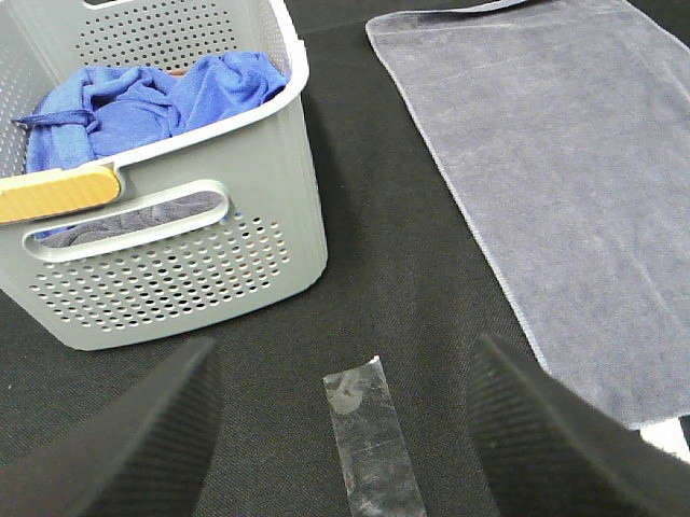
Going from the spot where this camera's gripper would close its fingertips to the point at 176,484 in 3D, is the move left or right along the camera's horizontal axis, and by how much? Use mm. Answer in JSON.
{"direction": "left", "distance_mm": 29}

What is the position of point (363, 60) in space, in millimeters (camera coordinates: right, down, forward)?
(26, -213, 653)

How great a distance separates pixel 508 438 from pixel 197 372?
5.9cm

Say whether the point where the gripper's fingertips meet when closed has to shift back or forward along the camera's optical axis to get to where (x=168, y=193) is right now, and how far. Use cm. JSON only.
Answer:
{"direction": "forward", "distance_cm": 18.8}

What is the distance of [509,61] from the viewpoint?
2.023 feet

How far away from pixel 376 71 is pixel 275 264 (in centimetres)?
33.6

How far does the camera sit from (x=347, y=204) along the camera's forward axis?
19.72 inches

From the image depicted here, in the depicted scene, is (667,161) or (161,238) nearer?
(161,238)

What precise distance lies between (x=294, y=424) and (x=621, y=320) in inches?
9.76

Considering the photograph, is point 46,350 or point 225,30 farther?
point 225,30

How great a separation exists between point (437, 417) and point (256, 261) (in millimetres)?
167

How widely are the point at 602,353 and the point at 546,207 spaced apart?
0.142m

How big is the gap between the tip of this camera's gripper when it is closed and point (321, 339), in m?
0.296

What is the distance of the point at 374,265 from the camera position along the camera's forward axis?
0.451 m

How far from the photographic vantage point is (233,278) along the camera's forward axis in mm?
393

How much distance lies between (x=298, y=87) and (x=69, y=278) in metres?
0.191

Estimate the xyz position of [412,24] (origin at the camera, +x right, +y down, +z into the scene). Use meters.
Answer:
(0.090, -0.273, 0.692)

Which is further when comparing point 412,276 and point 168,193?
point 412,276

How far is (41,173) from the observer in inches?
11.20

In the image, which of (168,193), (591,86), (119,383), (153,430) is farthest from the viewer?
(591,86)

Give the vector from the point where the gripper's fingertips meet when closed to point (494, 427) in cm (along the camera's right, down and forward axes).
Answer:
(3.0, 0.6, -1.6)

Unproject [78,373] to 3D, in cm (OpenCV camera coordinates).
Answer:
(-20.6, 10.8, 41.7)

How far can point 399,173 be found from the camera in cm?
51.9

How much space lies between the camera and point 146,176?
297mm

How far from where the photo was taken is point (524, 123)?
54.5 cm

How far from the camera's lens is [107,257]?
33.6 cm

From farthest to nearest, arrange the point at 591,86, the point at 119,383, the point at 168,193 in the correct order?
the point at 591,86 → the point at 119,383 → the point at 168,193
